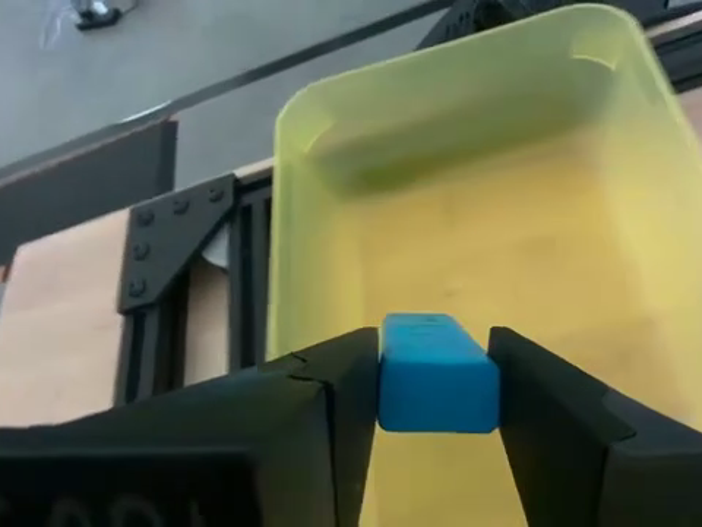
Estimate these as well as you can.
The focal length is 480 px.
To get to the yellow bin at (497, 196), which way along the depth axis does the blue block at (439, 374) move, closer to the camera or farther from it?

Farther.

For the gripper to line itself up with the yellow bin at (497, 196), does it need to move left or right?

Right.

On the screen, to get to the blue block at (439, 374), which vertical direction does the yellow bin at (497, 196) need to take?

Down.

